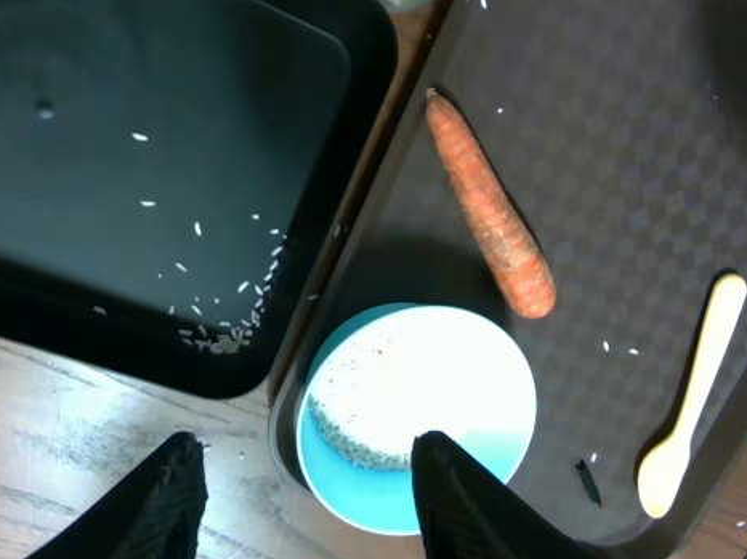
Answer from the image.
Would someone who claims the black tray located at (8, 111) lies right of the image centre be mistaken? yes
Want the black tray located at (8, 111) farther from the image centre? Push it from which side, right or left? right
